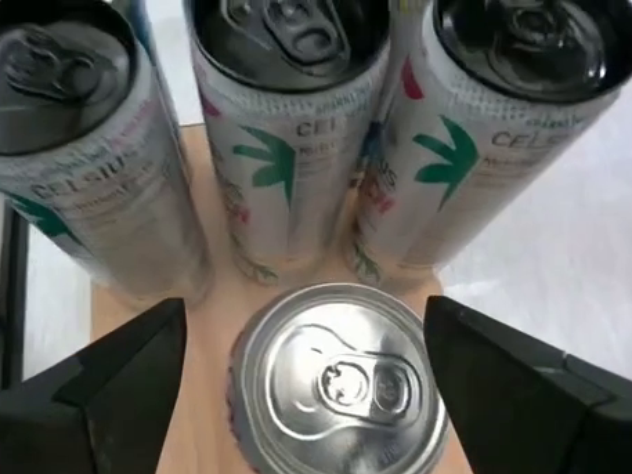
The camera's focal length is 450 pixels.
Q1. gripper has to go right for the silver-topped can @ 520,67? Answer yes or no.
A1. Yes.

Q2. Relative to the hand, does the silver can @ 43,102 fall on the left or right?
A2. Left.

Q3. If the end effector travels 0.5 in straight along where it's pointed, does it stop short of the silver-topped can @ 520,67? Answer yes or no.
A3. Yes.

